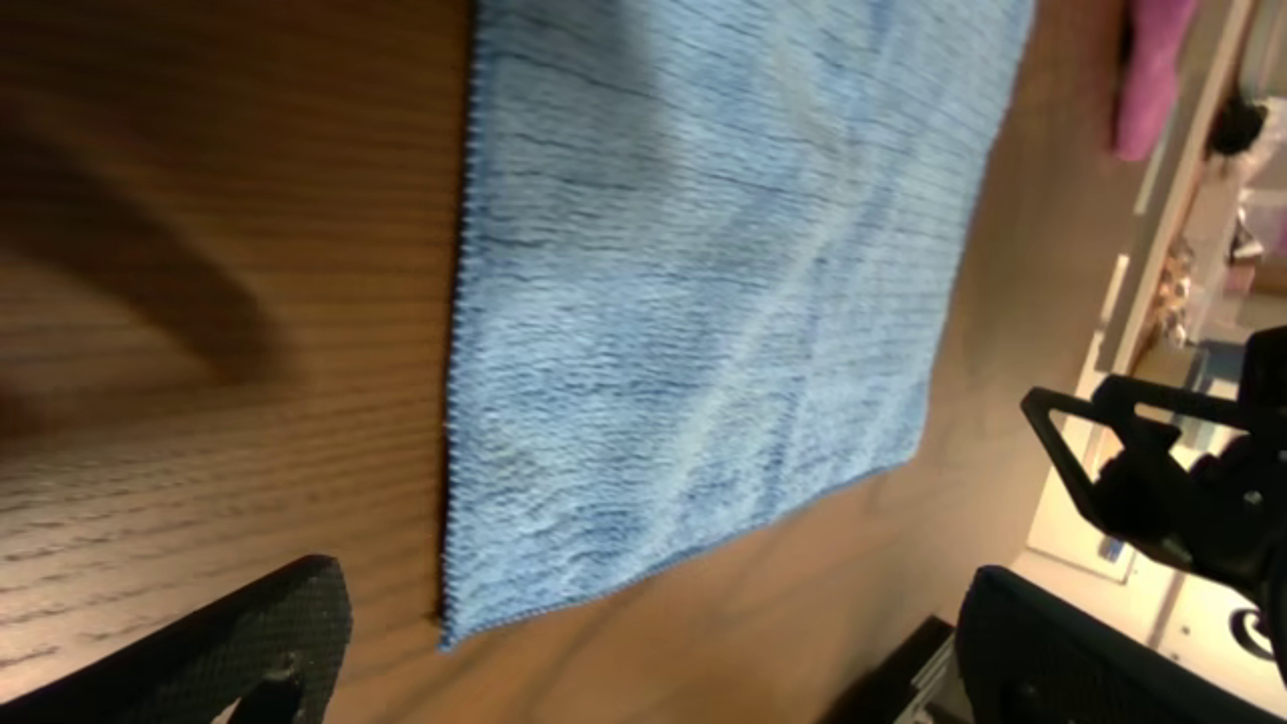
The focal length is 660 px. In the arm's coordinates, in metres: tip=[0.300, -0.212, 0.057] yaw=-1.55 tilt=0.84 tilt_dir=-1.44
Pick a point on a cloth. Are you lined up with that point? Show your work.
Cloth: pixel (726, 161)
Going straight down, the gripper lands at: (402, 439)
Gap right in the image ≈ 0.102 m
Gap up in the image ≈ 0.052 m
Image right, in the arm's axes = (cos(yaw), sin(yaw)) = (cos(-1.55), sin(-1.55)) = (0.021, -1.000)
Image up, in the arm's axes = (-sin(yaw), cos(yaw)) = (1.000, 0.021)
Move = gap right × image right + gap up × image up = 0.102 × (0.021, -1.000) + 0.052 × (1.000, 0.021) = (0.054, -0.101) m
New position = tip + move = (0.300, -0.212) + (0.054, -0.101) = (0.354, -0.313) m
Distance to move = √(0.054² + (-0.101)²) = 0.115 m
Lined up (within 0.02 m)? 0.115 ≥ 0.02, so no
